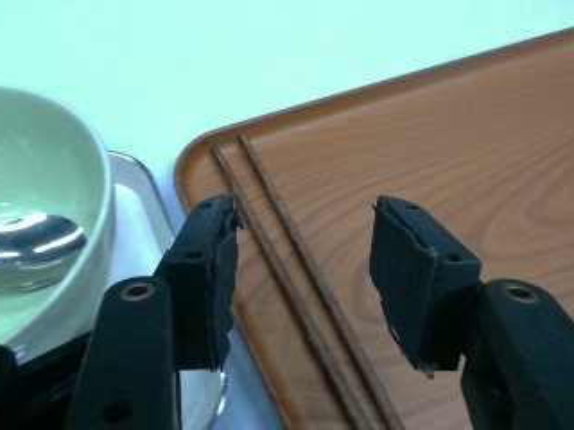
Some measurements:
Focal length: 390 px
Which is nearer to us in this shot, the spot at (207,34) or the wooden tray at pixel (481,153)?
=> The wooden tray at pixel (481,153) is nearer the lens.
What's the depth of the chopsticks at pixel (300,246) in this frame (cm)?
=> Approximately 19.2 cm.
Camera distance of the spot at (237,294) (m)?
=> The spot at (237,294) sits about 0.176 m away.
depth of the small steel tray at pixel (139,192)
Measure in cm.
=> Estimated at 20.0 cm.
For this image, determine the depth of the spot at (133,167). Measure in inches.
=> The spot at (133,167) sits about 7.7 in away.
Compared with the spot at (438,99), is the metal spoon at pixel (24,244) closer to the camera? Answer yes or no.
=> yes
